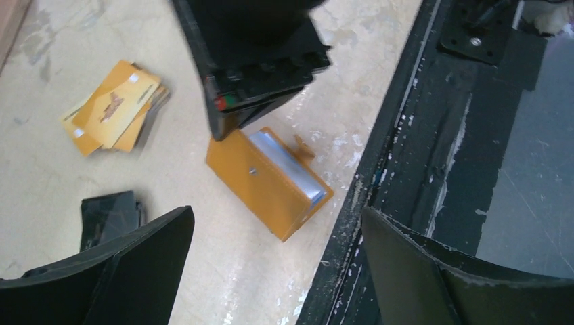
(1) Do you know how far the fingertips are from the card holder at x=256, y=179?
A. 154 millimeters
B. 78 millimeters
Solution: B. 78 millimeters
